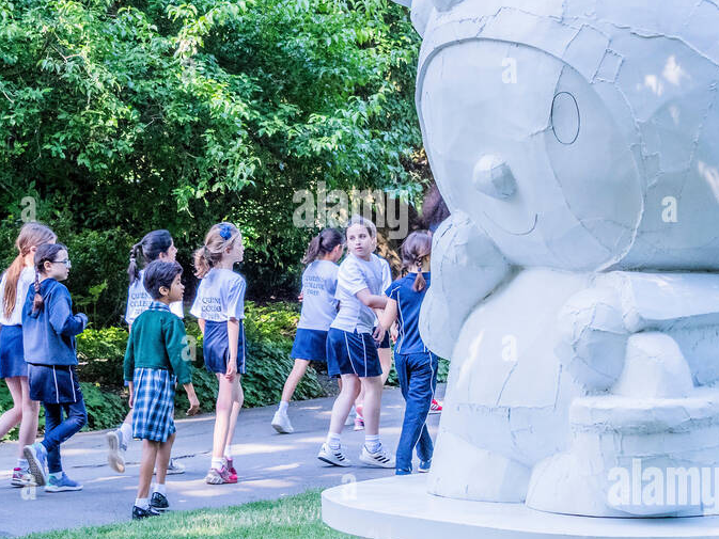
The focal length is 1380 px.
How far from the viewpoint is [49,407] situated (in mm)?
10281

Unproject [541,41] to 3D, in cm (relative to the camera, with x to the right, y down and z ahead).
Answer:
(73, -92, 553)

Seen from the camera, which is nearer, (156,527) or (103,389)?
(156,527)

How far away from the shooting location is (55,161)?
1475 cm

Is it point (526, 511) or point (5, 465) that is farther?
point (5, 465)

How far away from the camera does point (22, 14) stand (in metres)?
13.5

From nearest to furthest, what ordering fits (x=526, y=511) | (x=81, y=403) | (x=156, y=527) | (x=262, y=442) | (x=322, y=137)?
(x=526, y=511) < (x=156, y=527) < (x=81, y=403) < (x=262, y=442) < (x=322, y=137)

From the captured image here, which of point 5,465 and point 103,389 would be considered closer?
point 5,465

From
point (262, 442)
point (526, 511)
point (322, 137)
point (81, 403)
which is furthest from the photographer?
point (322, 137)

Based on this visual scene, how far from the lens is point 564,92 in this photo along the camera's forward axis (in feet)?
18.1

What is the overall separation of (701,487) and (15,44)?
9.55m

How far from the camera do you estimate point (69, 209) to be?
50.6 ft

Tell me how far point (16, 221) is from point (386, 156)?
15.2ft

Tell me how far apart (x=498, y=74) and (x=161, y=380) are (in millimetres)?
3879

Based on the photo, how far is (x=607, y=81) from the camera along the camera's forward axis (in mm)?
5404

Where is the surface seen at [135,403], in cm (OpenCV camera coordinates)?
(-143, 86, 881)

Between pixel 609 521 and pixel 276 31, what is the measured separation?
10457 millimetres

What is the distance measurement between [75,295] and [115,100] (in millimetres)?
2691

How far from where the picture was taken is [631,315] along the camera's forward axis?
5423 millimetres

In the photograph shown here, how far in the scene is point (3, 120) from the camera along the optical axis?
13.3m

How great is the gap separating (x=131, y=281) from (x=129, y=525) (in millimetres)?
2968

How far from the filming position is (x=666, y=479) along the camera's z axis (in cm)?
532

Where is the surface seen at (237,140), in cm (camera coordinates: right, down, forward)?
(-123, -130, 1390)
